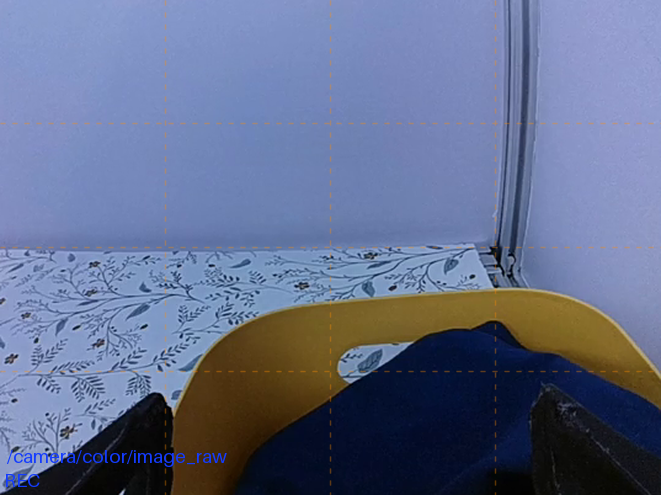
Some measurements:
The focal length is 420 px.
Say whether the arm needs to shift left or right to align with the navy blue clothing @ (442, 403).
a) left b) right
b
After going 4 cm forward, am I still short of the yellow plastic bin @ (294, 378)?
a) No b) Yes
b
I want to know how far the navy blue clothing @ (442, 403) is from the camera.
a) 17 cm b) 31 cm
a
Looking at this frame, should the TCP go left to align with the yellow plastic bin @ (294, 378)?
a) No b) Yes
b
